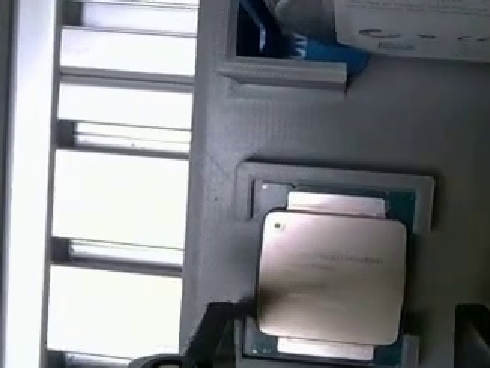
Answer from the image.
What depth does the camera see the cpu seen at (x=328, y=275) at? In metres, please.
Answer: 0.170 meters.
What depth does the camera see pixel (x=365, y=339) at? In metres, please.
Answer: 0.170 meters.
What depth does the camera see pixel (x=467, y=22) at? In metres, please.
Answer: 0.112 meters.
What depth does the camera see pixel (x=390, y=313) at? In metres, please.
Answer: 0.168 meters.
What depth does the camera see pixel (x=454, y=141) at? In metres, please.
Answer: 0.174 meters.
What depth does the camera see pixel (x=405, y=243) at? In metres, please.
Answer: 0.166 meters.
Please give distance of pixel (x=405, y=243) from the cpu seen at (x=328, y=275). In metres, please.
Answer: 0.024 meters.
